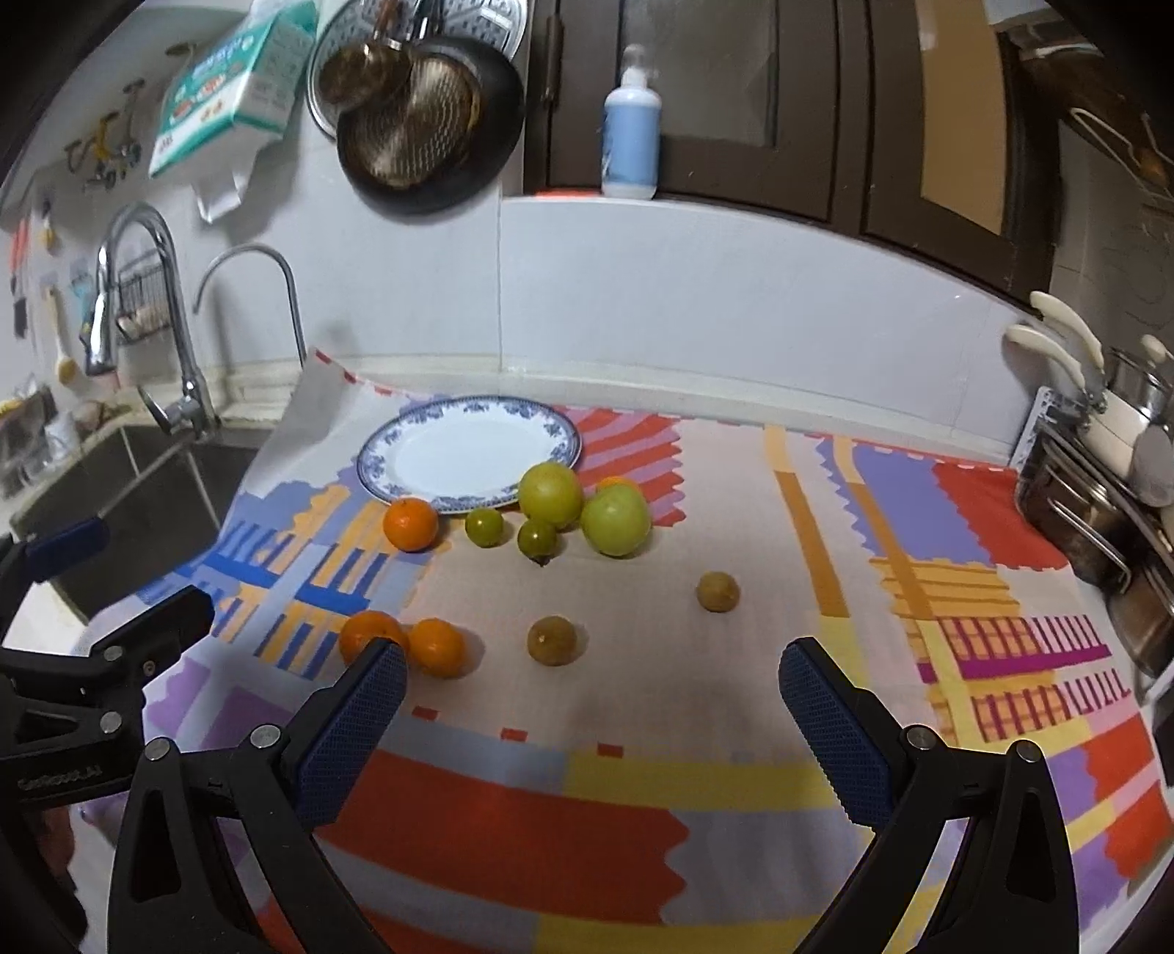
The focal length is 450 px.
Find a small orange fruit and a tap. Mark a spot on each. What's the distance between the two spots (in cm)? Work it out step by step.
Small orange fruit: pixel (409, 521), depth ≈ 30.0 cm
Tap: pixel (250, 246), depth ≈ 31.2 cm
Difference across the image ≈ 36.4 cm
Depth difference = 31.2 − 30.0 = 1.2 cm
Straight-line distance = √(difference across the image² + depth difference²) = √(36.4² + 1.2²) = 36.4 cm
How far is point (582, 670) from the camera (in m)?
0.244
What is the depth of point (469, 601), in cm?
28.0
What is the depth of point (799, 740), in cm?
20.4
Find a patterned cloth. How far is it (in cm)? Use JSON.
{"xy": [637, 796], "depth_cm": 18.3}
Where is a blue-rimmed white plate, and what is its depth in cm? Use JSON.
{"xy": [462, 455], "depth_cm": 42.5}
